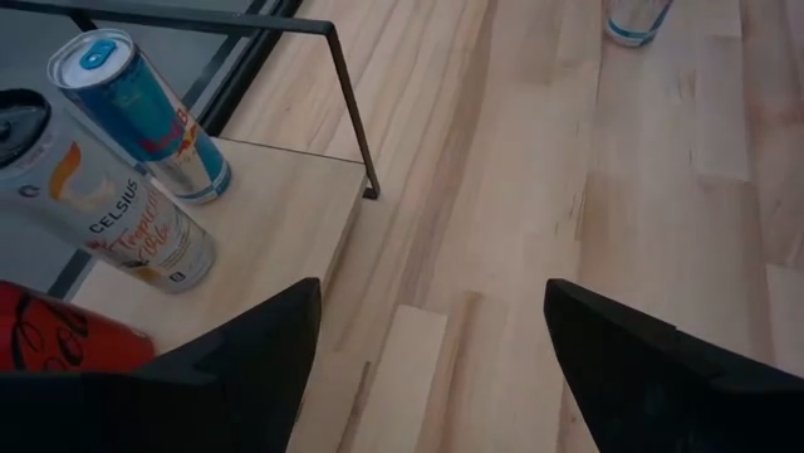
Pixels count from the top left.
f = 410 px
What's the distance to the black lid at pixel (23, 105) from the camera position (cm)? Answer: Around 19.8 centimetres
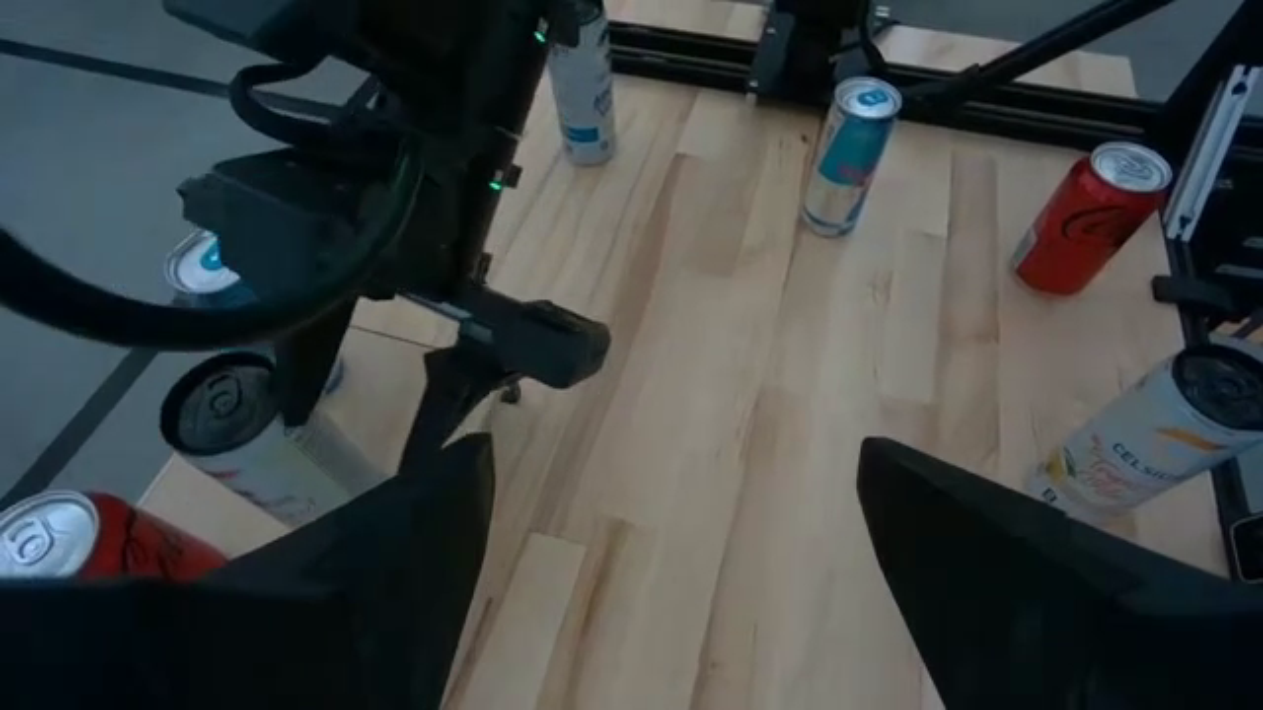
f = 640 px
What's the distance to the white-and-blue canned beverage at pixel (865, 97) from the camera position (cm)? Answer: Around 50.7 centimetres
